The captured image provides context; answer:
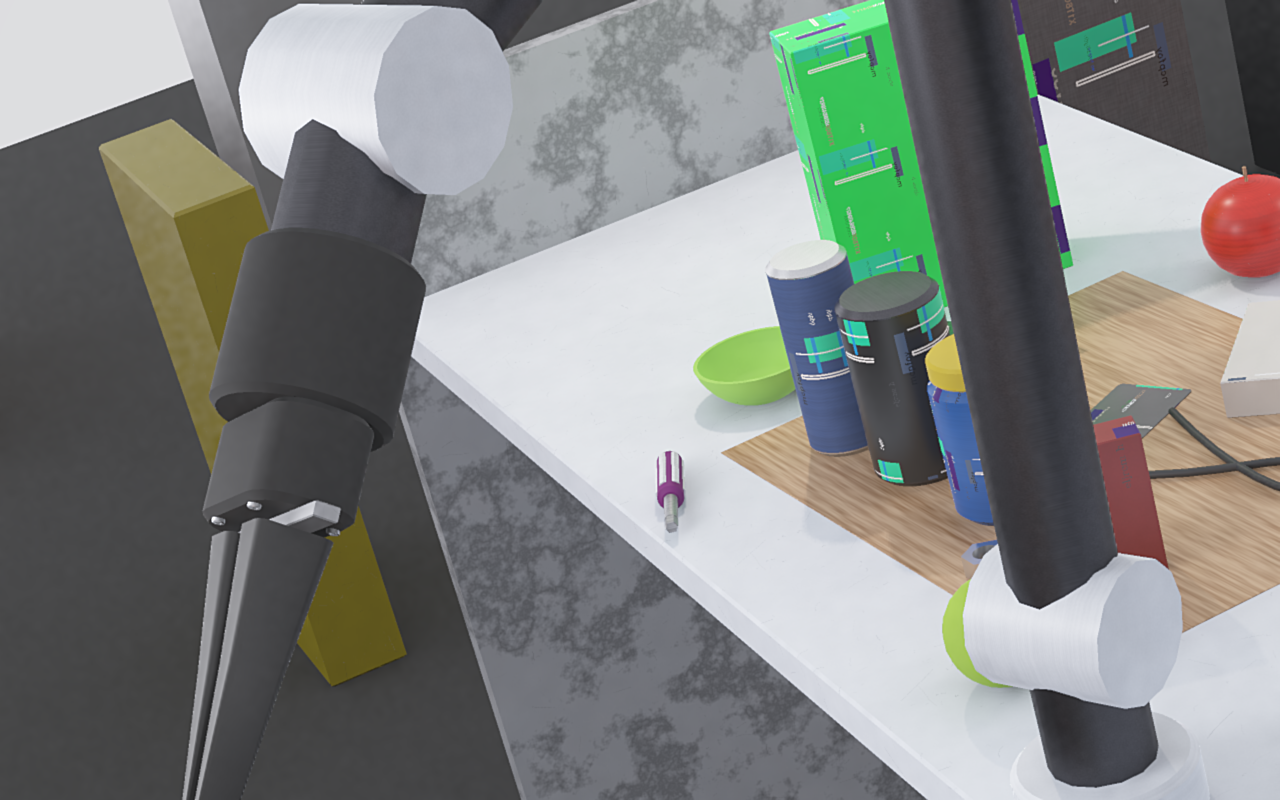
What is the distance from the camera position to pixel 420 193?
1.164 metres

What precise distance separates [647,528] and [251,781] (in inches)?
63.17

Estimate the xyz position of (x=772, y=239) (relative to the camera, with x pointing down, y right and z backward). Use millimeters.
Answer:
(-124, 102, -2355)

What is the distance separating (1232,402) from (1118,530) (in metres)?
0.199

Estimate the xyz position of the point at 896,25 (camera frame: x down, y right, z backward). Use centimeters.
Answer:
(-16.6, 11.4, -135.1)

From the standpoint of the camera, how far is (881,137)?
209.6 cm

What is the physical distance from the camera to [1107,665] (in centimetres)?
143.4

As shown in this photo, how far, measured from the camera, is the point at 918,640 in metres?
1.733

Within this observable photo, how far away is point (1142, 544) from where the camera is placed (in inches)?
67.82

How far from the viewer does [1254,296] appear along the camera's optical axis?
6.685 ft

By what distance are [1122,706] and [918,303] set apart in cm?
46.4

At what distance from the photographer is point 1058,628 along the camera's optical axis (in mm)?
1441

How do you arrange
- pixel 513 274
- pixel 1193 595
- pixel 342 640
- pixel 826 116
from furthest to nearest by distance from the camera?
pixel 342 640 → pixel 513 274 → pixel 826 116 → pixel 1193 595

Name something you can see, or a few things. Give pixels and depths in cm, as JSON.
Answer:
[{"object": "screwdriver", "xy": [670, 486], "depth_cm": 195.8}, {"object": "bowl", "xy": [747, 368], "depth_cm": 212.0}]

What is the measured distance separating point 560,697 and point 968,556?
0.864m

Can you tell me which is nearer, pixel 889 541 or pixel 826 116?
pixel 889 541

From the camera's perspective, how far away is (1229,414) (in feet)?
6.174

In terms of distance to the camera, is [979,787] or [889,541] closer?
[979,787]
